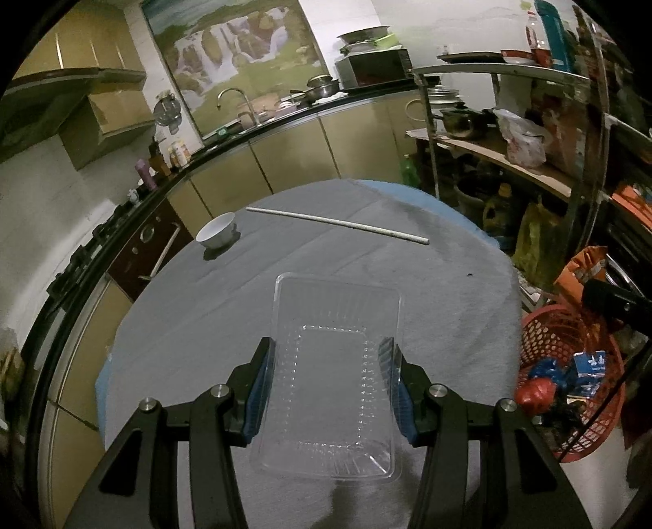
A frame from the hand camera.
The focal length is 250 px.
- pixel (486,421) z distance from camera: 0.06m
- camera distance difference pixel (335,134) vs pixel (499,362): 1.09m
- pixel (484,123) camera range: 0.66m
- depth of pixel (222,91): 1.35m
- viewer distance to pixel (262,106): 1.47m
- distance pixel (335,134) to pixel (262,106): 0.68m
- pixel (365,133) distance to camera: 1.32m
